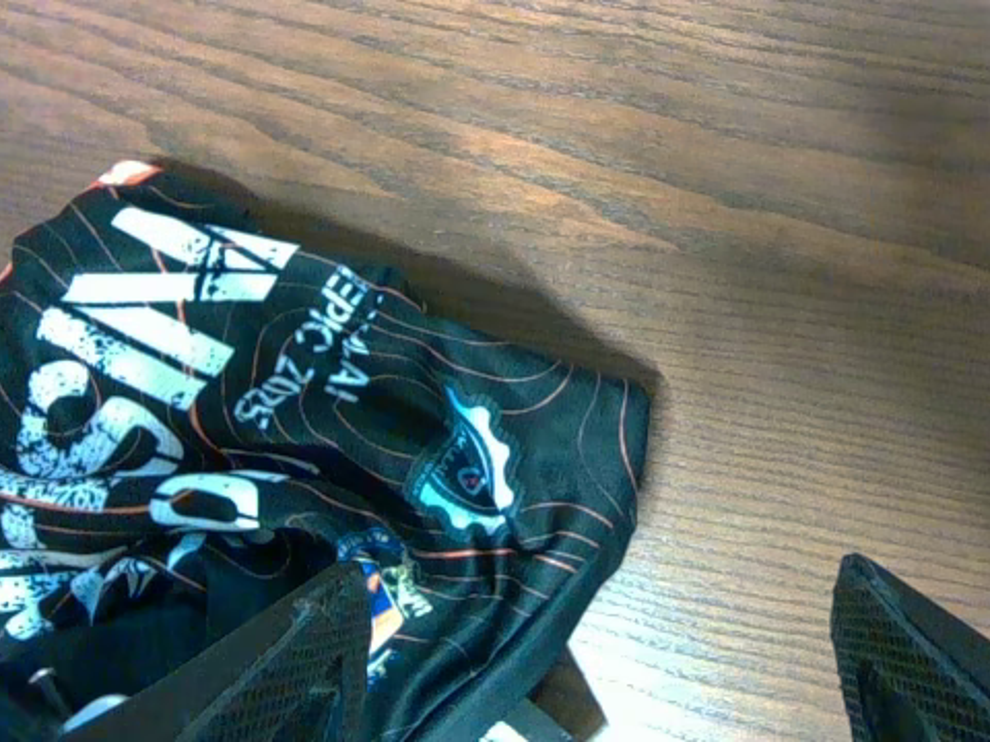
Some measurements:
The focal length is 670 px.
The distance from the fingertips to the fabric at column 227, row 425 is 16.1 cm.
